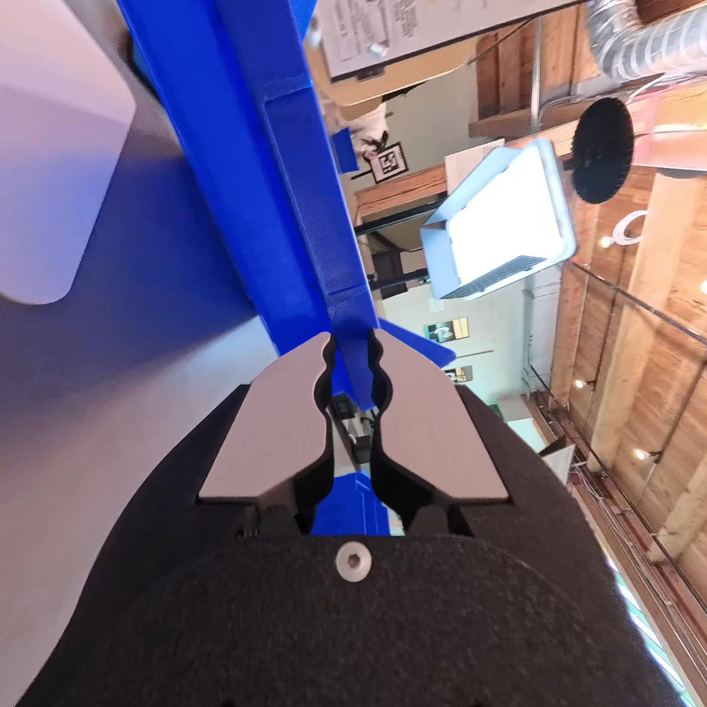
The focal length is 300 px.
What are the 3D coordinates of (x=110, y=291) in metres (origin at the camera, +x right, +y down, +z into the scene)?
(-0.163, -0.042, 0.200)

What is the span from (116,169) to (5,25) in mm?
77

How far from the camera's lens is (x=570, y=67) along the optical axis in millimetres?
3431

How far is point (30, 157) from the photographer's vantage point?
0.559 feet

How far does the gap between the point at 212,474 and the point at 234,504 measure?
0.033 ft

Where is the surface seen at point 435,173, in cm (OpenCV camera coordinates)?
(67.3, -147.1, 242.5)

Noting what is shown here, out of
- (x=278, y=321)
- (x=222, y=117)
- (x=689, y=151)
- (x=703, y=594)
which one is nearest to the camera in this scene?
(x=222, y=117)

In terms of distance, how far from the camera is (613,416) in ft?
12.961

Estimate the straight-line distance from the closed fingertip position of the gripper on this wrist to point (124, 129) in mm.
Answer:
272

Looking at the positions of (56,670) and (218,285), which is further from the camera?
(218,285)

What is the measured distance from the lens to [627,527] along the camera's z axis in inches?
160.32

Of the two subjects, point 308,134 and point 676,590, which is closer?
point 308,134

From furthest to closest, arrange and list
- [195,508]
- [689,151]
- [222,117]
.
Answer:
[689,151]
[222,117]
[195,508]

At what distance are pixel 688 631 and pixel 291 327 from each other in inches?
221.82

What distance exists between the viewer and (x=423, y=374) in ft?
0.326

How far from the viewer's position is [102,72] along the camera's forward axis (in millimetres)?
232

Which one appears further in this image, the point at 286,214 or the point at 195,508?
the point at 286,214

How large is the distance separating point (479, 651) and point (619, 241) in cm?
390.6

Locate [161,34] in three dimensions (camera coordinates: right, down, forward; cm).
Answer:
(-6.3, -10.5, 9.7)

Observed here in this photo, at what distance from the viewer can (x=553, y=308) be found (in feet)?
15.880

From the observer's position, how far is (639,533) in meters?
3.969

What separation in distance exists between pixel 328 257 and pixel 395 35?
0.439 meters

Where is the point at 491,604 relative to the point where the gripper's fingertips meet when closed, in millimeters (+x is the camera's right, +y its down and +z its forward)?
(21, 46, -100)

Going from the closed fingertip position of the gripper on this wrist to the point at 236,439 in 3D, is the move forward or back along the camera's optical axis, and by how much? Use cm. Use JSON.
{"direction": "back", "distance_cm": 6.8}

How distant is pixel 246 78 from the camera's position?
0.100 metres

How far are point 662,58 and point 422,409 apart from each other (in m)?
2.995

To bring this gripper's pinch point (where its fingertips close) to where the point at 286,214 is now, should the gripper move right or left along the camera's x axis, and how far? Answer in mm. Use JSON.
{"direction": "left", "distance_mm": 27}
